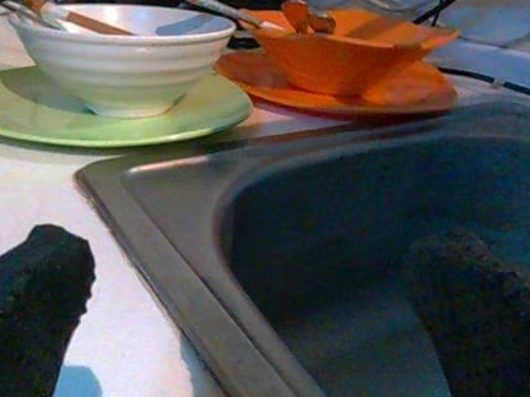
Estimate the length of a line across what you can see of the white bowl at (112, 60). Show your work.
Real size ≈ 12.3 cm
Edges: (31, 56), (211, 65)
Apparent size = sqrt((211 - 31)^2 + (65 - 56)^2) = 180 px
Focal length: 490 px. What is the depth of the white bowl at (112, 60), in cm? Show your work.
Depth = focal length * real size / apparent size = 490 * 12.3 / 180 = 33.5 cm
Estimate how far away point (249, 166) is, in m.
0.322
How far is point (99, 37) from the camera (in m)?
0.303
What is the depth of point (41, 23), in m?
0.368
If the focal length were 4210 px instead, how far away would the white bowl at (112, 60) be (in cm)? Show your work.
Depth = focal length * real size / apparent size = 4210 * 12.3 / 180 = 287.7 cm
